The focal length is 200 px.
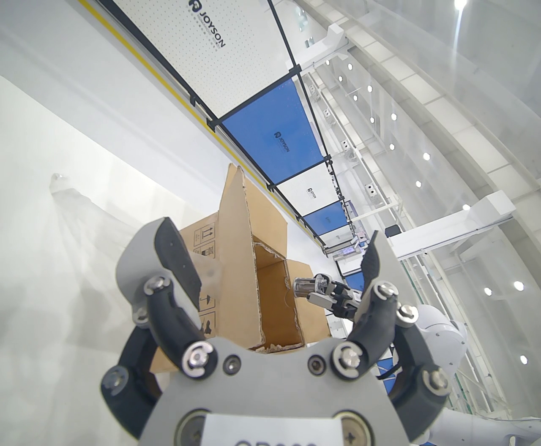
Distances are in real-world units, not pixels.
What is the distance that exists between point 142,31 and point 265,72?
1088 mm

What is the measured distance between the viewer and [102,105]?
3.641 feet

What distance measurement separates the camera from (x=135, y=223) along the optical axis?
387mm

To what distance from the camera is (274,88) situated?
83.92 inches

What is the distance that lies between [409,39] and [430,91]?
5.022 feet

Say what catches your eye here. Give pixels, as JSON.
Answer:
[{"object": "box", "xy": [248, 271]}]

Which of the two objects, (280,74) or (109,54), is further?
(280,74)

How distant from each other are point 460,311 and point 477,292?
70.9 cm

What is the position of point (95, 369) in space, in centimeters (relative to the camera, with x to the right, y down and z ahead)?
(-24.2, 19.6, 24.9)

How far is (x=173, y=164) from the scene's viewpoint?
4.878 ft

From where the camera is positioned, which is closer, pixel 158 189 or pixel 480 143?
pixel 158 189

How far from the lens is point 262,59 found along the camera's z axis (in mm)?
1883

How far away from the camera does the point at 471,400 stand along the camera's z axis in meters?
4.988

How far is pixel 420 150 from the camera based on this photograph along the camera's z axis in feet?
18.164

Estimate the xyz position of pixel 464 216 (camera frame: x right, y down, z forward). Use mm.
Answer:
(4415, -141, 4516)

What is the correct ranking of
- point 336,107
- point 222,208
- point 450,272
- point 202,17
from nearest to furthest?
1. point 222,208
2. point 202,17
3. point 450,272
4. point 336,107

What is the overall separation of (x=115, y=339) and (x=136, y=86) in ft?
6.011

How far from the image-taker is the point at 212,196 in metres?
1.810
